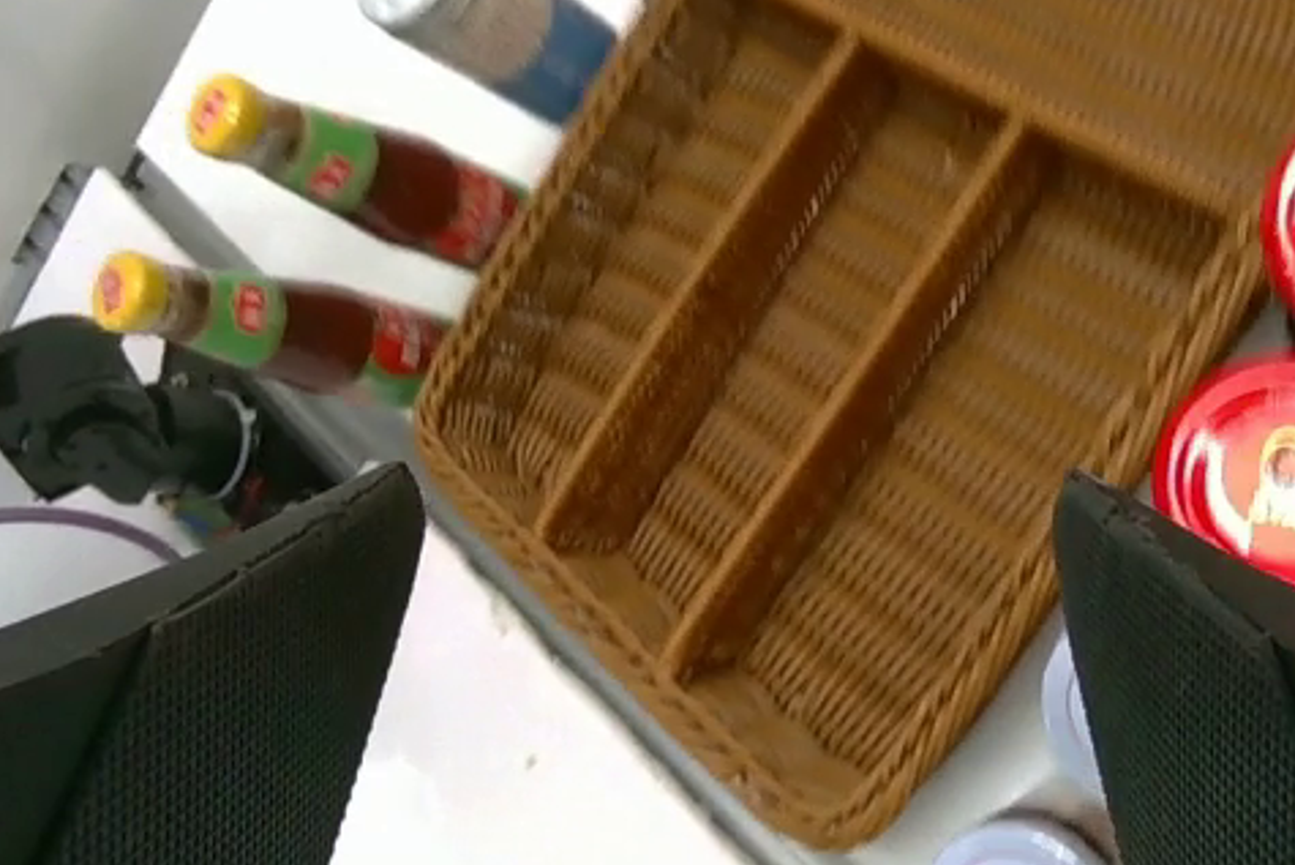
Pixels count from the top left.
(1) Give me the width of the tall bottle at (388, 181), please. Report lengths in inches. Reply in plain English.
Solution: The estimated width of the tall bottle at (388, 181) is 1.5 inches.
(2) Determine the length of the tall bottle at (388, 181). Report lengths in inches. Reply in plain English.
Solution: Physically, the tall bottle at (388, 181) is about 5.7 inches in length.
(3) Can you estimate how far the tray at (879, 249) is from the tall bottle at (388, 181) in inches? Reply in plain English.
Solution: The tall bottle at (388, 181) and the tray at (879, 249) are 8.5 inches apart.
